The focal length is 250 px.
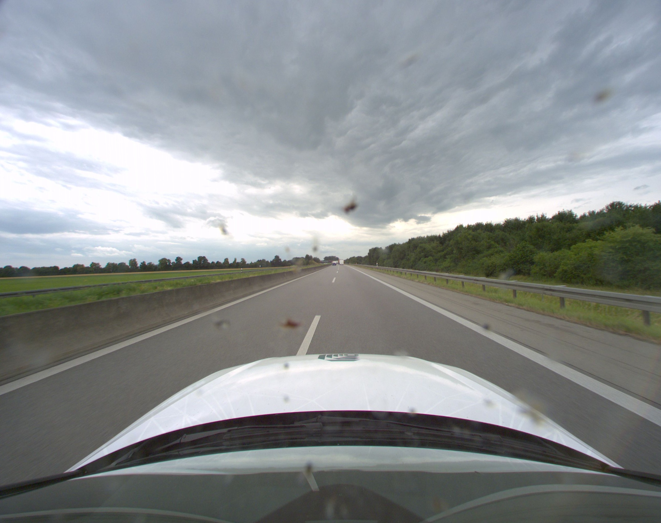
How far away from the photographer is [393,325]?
5.88 metres

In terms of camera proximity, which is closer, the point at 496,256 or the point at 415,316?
the point at 415,316

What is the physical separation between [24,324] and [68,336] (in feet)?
2.10

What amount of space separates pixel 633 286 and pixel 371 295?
27.3 m

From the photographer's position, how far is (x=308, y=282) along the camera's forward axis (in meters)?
19.2

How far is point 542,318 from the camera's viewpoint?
6.32 meters

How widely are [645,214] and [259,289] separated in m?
51.5

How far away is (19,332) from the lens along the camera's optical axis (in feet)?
12.1

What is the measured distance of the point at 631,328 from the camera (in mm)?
4911

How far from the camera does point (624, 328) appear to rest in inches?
200

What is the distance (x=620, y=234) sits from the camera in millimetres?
23496

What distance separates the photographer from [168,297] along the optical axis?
6990mm

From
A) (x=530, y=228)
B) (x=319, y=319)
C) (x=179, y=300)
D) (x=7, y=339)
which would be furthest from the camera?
(x=530, y=228)

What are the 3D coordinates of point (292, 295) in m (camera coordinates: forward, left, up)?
(11.53, 2.01, -1.64)

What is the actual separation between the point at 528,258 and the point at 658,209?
1643cm

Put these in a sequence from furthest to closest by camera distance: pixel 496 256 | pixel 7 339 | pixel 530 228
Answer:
pixel 530 228 → pixel 496 256 → pixel 7 339

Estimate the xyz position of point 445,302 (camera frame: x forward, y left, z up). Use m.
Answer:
(8.79, -3.92, -1.50)

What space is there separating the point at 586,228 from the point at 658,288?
34.7 meters

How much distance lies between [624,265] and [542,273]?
32.4ft

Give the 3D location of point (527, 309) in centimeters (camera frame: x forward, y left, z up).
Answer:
(740, -575, -146)

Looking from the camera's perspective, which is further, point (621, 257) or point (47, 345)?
point (621, 257)

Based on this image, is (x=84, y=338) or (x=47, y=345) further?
(x=84, y=338)

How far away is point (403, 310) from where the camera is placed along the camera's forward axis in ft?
25.2
